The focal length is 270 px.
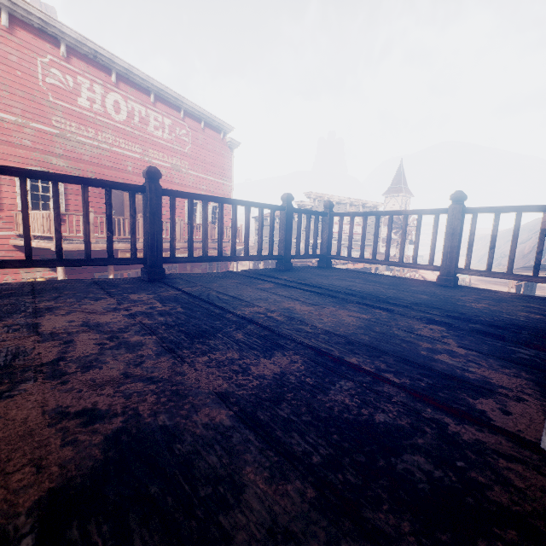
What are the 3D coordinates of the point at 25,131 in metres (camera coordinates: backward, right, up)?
(-9.89, -8.98, 5.12)

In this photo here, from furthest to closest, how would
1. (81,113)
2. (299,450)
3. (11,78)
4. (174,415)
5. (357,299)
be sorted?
1. (81,113)
2. (11,78)
3. (357,299)
4. (174,415)
5. (299,450)

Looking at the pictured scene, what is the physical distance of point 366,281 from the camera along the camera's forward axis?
3.35 meters

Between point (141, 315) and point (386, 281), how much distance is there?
2.78m

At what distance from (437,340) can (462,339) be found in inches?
6.9

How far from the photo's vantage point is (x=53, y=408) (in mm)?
752

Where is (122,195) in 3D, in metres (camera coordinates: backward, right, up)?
(-13.04, -7.19, 3.69)

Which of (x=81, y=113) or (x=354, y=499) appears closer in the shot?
(x=354, y=499)

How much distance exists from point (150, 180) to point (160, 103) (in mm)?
15204

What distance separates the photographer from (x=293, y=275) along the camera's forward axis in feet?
11.5

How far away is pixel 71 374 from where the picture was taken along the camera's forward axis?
0.92 m

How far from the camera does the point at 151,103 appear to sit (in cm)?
1412

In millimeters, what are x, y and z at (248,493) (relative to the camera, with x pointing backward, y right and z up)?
(-535, -48, -432)

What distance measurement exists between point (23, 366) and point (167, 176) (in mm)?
16399

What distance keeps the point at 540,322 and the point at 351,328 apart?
1418 mm

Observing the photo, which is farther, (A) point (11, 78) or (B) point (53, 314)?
(A) point (11, 78)

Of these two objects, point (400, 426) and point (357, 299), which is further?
point (357, 299)

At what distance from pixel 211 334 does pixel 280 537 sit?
3.26 feet

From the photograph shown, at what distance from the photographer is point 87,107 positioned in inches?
456

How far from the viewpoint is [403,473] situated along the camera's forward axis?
0.61m

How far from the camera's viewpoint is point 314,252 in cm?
453

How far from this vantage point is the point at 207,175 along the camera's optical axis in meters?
18.2

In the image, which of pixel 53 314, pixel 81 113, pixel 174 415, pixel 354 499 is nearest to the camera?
pixel 354 499
